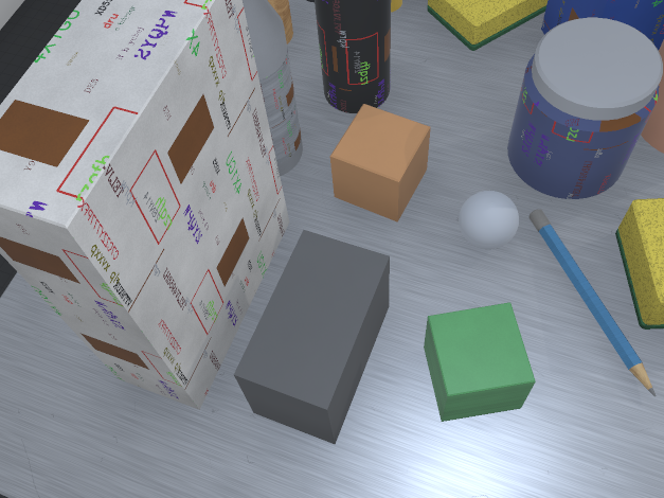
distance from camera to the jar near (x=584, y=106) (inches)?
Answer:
16.8 inches.
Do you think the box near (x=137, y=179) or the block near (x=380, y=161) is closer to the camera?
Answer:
The box.
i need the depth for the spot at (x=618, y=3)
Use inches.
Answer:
19.2 inches.
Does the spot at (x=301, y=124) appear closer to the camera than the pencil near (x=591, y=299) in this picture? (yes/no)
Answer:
No.
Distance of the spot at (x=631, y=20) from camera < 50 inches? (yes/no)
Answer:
Yes.
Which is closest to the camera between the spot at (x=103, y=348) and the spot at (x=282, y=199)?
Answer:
The spot at (x=103, y=348).
